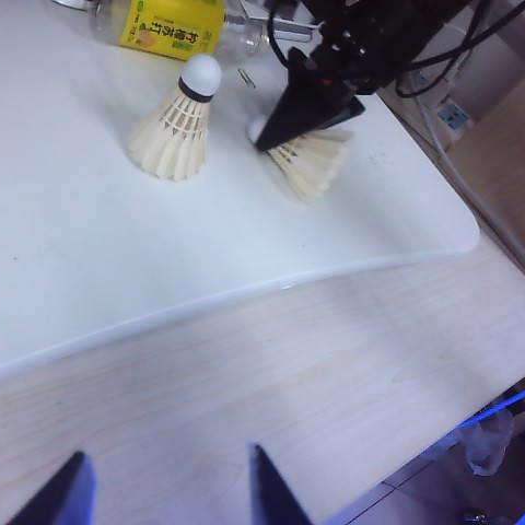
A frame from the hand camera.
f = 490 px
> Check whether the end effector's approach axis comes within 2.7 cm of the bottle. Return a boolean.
False
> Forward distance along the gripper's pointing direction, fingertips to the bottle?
41.0 cm.
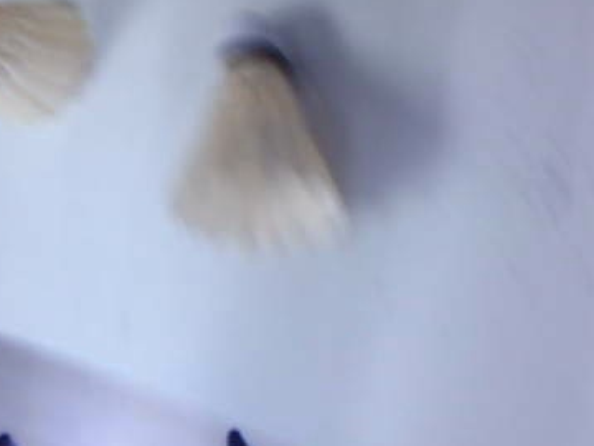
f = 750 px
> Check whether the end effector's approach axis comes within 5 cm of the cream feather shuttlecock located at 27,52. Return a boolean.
False
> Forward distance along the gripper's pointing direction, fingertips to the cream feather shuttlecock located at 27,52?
23.8 cm.
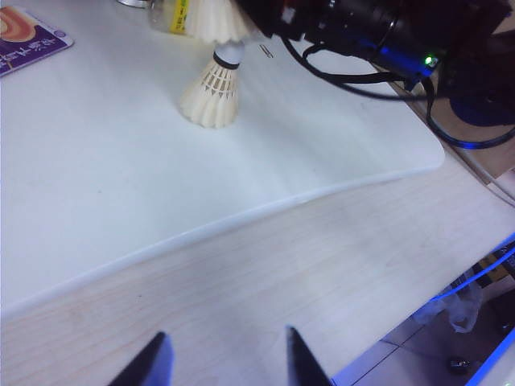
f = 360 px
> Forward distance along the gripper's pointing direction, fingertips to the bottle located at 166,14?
40.8 cm.
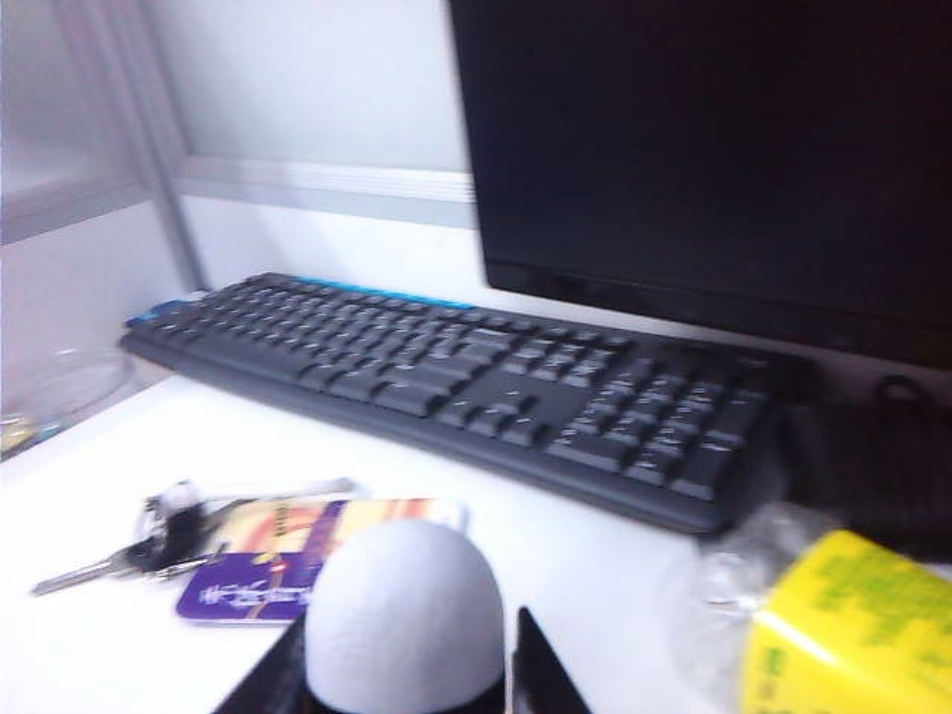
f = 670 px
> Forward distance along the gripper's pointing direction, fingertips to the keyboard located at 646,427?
19.1 cm.
